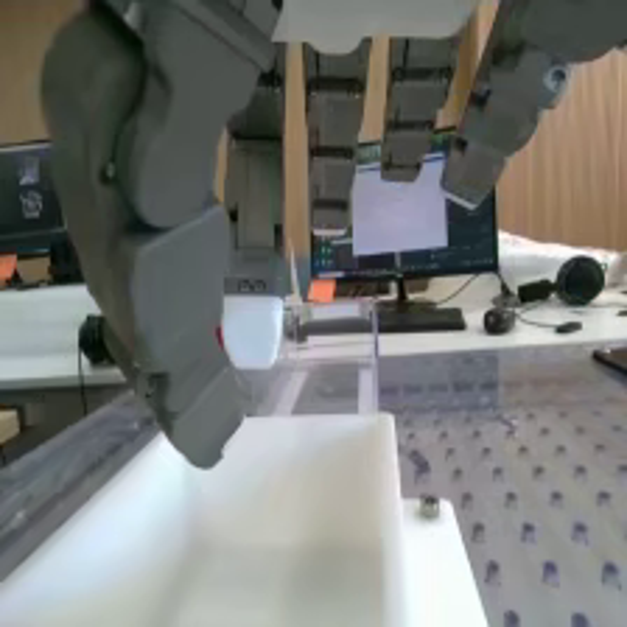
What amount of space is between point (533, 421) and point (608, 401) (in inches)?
2.98

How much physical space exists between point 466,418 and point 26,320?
1219mm

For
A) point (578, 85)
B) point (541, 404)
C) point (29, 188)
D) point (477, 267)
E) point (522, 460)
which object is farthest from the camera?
point (578, 85)

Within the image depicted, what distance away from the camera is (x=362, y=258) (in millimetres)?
1132

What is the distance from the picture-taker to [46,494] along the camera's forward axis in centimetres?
26.6

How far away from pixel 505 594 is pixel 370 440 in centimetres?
7.4

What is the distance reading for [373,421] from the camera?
0.170 m

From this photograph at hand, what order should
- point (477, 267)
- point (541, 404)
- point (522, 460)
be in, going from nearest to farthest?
1. point (522, 460)
2. point (541, 404)
3. point (477, 267)

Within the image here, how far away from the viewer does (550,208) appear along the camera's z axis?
7.677 feet

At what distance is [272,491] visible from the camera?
0.176 meters

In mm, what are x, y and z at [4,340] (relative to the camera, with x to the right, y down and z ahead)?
(-893, 60, 1083)

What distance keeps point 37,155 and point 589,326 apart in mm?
1674

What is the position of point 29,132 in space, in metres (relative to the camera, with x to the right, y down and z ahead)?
(-1.984, -0.931, 2.619)

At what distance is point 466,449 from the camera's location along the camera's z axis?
26.9cm

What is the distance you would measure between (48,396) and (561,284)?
1.258m

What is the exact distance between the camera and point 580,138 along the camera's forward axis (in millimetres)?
2319

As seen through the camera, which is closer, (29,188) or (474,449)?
(474,449)

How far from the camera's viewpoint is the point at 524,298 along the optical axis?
1.049m

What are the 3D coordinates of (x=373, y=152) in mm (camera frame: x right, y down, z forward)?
(166, -354, 1128)

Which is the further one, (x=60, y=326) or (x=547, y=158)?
(x=547, y=158)

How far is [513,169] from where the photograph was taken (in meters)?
2.341

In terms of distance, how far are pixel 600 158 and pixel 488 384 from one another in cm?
261.3
